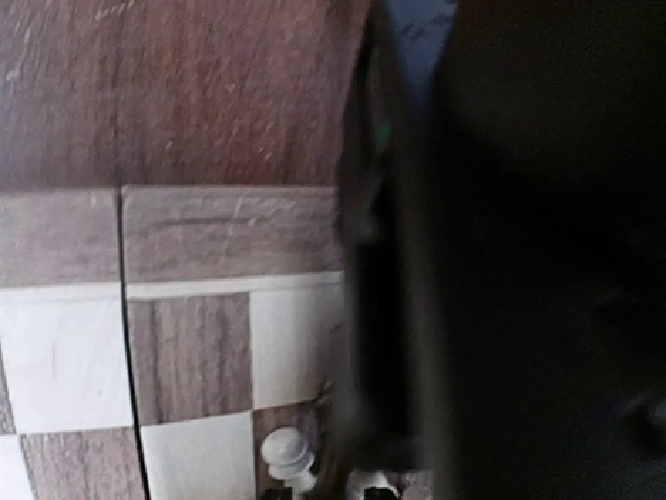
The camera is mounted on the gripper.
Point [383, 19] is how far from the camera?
About 7.0 cm

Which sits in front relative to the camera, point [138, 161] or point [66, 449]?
Point [66, 449]

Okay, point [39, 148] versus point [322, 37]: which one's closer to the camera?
Point [39, 148]

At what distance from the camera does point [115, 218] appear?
About 9.6 cm

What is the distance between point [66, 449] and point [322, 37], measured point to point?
About 13.5 cm

